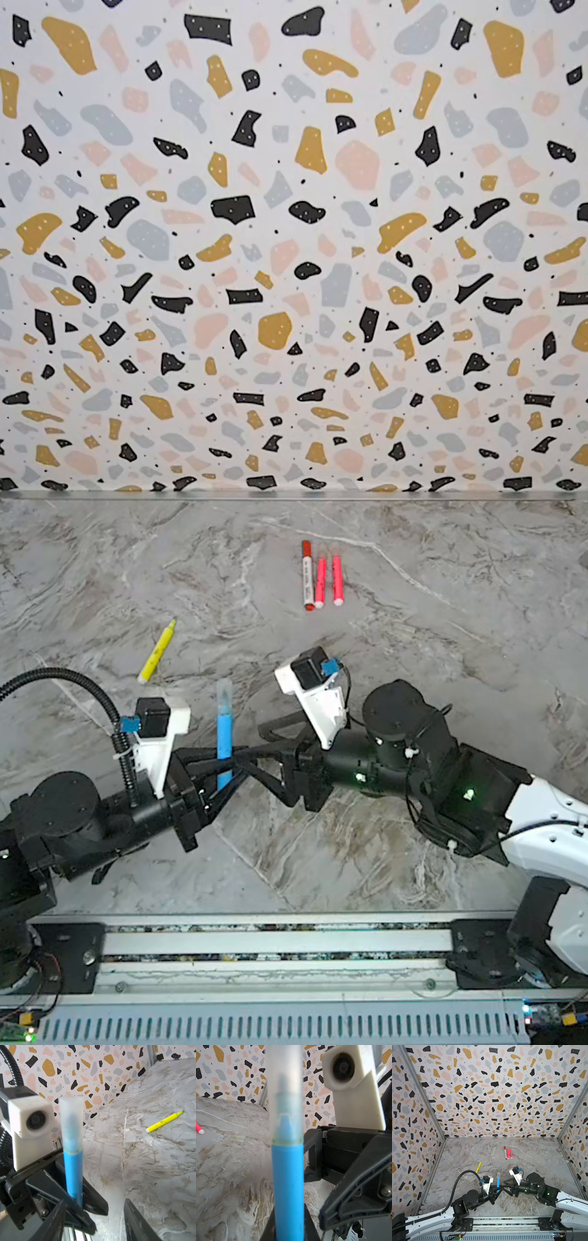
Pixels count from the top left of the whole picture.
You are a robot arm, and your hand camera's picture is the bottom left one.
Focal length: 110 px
<question>how far the yellow pen located at <164, 1122> from gripper fingers
In inches, please. No need to be exact.</question>
<answer>About 14 inches straight-line.</answer>
